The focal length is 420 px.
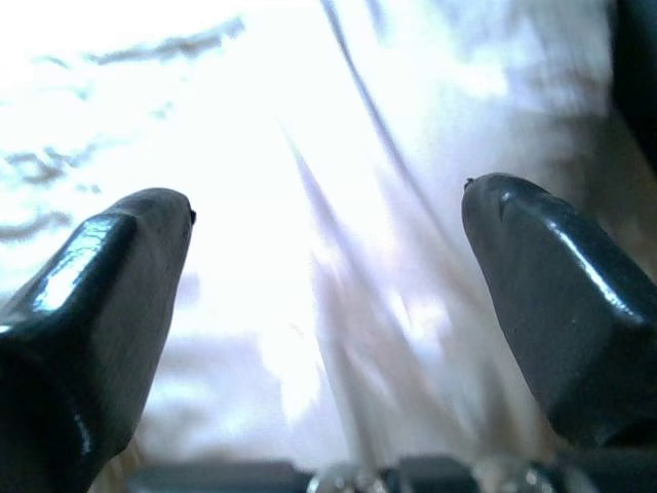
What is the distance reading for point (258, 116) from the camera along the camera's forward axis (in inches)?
12.96

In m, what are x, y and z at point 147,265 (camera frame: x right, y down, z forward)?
(-0.032, 0.004, 0.072)

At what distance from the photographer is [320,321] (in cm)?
21.8

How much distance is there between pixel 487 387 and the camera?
0.187 meters

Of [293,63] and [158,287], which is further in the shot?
[293,63]

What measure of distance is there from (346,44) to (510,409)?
0.306 m

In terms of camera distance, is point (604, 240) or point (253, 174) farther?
point (253, 174)

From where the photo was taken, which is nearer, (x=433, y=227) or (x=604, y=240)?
(x=604, y=240)

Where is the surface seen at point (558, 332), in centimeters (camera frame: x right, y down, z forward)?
(3.7, 1.4, 6.6)

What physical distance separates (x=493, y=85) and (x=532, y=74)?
29 millimetres

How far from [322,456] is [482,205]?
14.6 centimetres

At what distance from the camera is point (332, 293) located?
225 mm

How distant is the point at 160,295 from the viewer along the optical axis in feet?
0.262

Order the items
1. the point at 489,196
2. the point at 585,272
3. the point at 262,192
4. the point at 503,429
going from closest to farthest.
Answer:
the point at 585,272 < the point at 489,196 < the point at 503,429 < the point at 262,192

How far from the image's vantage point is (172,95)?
0.526 metres

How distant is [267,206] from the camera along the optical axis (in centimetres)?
27.4

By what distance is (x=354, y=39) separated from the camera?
356mm

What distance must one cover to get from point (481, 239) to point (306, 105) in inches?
10.22

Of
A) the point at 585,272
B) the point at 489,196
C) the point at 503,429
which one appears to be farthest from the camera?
the point at 503,429

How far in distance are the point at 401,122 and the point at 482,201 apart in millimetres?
216

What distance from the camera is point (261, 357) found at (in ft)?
0.713

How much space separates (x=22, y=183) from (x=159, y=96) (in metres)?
0.189

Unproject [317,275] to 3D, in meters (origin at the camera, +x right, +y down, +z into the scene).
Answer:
(-0.005, 0.018, 0.235)
